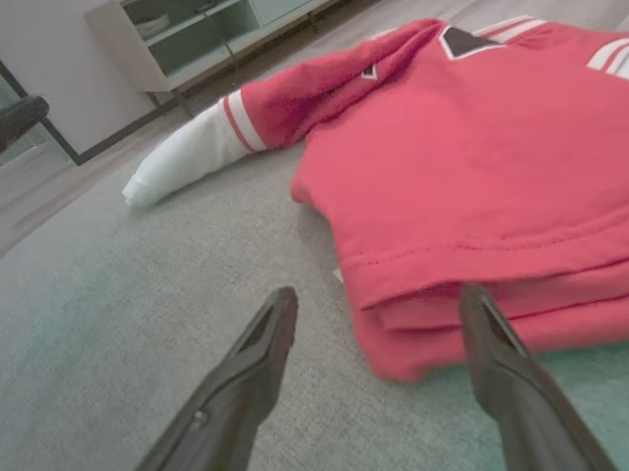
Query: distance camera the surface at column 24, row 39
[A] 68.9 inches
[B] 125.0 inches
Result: A
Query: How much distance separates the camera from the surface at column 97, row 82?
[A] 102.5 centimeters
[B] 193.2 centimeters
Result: B
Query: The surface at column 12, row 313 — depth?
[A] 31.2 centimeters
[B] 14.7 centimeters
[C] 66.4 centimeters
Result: A
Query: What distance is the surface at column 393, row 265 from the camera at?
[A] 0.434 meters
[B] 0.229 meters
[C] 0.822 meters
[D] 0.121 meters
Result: D
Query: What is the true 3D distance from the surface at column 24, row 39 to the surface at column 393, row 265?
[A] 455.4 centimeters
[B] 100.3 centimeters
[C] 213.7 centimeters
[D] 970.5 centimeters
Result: C
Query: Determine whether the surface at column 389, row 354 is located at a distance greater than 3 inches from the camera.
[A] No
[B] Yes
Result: B
